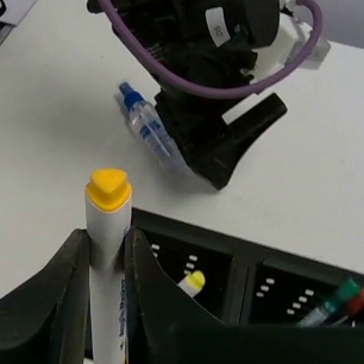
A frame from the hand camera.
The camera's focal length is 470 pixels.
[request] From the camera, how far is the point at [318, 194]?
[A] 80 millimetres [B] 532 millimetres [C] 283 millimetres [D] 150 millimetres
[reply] [B]
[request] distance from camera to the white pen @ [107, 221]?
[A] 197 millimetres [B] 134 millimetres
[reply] [B]
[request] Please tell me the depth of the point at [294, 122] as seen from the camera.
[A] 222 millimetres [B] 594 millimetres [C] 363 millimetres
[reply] [B]
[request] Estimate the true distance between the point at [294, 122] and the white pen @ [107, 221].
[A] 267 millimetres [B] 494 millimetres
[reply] [B]
